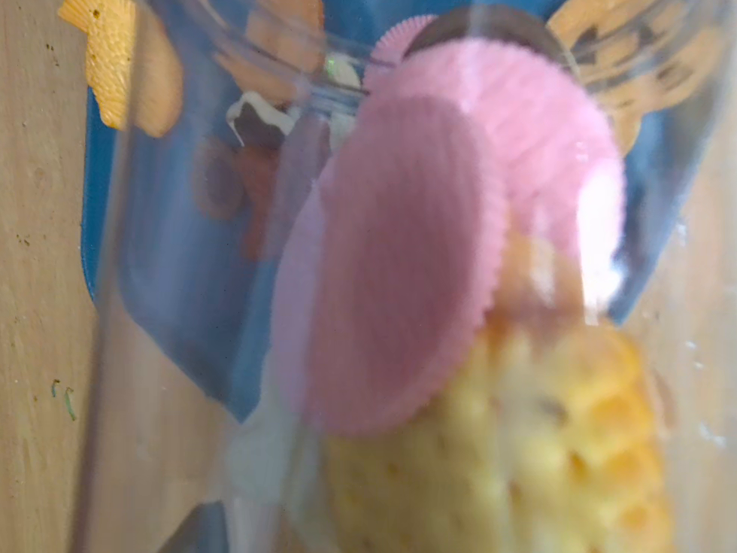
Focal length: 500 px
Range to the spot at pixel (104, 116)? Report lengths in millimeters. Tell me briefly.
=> Roughly 194 mm.
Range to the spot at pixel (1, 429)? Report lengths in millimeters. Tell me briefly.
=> Roughly 349 mm.
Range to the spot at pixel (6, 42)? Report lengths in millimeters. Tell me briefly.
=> Roughly 248 mm.
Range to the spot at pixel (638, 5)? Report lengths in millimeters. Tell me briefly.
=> Roughly 117 mm.
